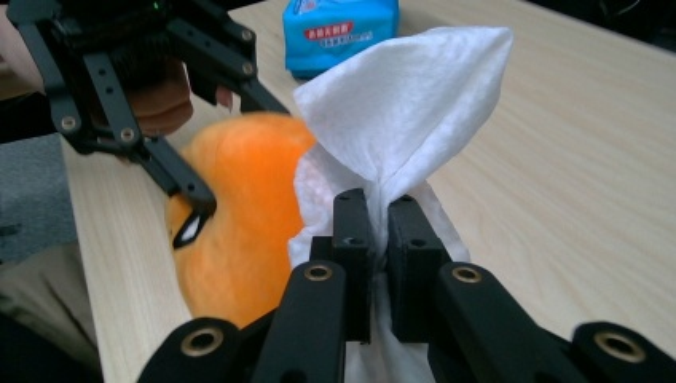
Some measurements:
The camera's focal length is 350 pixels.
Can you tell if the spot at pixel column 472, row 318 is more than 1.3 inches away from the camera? yes
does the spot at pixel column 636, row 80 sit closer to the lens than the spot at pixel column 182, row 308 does no
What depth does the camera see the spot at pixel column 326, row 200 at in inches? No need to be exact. From the viewpoint of this photo, the spot at pixel column 326, row 200 is 4 inches away.
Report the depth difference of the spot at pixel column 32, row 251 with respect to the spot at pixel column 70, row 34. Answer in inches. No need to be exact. The extra depth of the spot at pixel column 32, row 251 over the spot at pixel column 70, row 34 is 35 inches.
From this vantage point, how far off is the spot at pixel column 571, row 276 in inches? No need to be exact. Relative to the camera, the spot at pixel column 571, row 276 sits at a depth of 9 inches.
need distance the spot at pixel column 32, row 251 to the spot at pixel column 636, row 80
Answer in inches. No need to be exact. The 3D distance between the spot at pixel column 32, row 251 and the spot at pixel column 636, row 80 comes to 57 inches.
